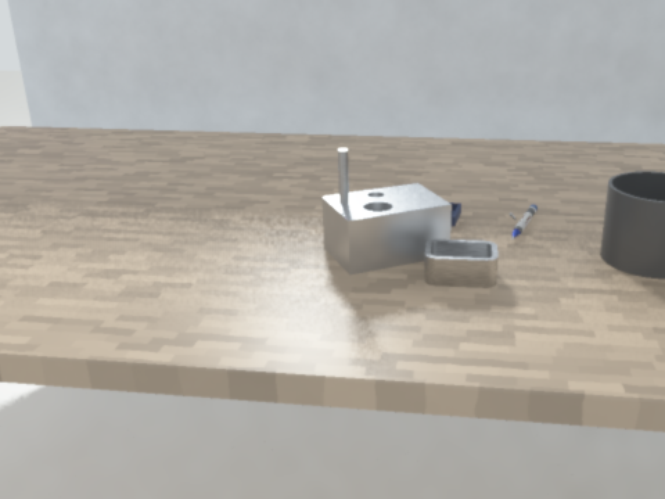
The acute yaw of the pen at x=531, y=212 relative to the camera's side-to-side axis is 63 degrees.
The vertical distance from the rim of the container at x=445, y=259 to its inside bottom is 25mm.
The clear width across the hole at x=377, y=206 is 33mm.
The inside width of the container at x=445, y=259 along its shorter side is 40mm.
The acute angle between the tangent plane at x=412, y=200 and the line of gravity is 90 degrees.
